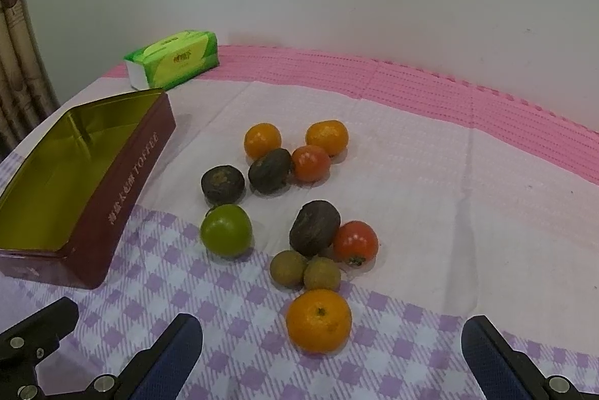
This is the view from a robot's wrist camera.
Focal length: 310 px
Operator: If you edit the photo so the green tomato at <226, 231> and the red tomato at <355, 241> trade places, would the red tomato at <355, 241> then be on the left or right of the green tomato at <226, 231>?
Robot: left
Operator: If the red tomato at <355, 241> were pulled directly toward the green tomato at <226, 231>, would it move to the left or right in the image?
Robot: left
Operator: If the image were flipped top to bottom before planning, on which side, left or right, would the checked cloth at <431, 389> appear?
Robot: right
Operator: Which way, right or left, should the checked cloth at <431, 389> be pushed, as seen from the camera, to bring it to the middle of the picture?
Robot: left
